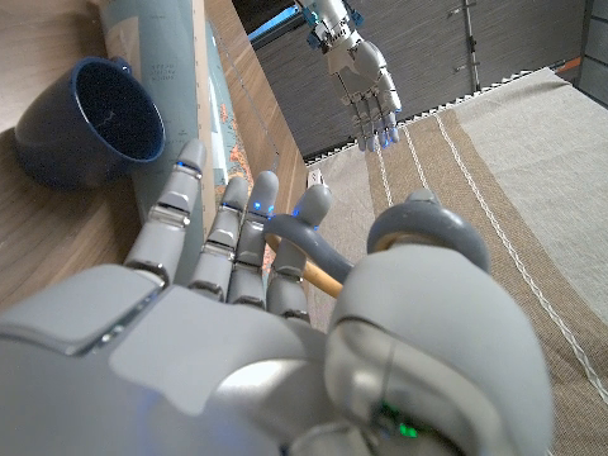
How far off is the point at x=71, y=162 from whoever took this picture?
22.7 cm

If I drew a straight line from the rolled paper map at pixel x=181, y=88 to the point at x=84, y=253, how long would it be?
18.3 cm

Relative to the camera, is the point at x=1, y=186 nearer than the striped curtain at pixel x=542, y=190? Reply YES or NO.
YES

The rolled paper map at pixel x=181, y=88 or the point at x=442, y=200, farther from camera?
the point at x=442, y=200

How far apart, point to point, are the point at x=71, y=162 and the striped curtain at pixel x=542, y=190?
87.9 cm

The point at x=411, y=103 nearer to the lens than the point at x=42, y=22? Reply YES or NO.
NO

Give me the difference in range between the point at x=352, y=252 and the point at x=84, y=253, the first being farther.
54.5 cm

